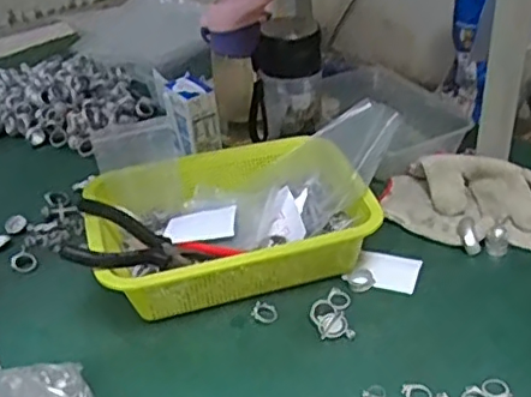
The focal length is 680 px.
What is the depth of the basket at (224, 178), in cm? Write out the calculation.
Opposite edges: (92, 272), (382, 210)
True size ≈ 29.9 cm
Apparent size = √((382 - 92)² + (272 - 210)²) = 297 px
Depth = focal length · true size / apparent size = 680 · 29.9 / 297 = 68.5 cm
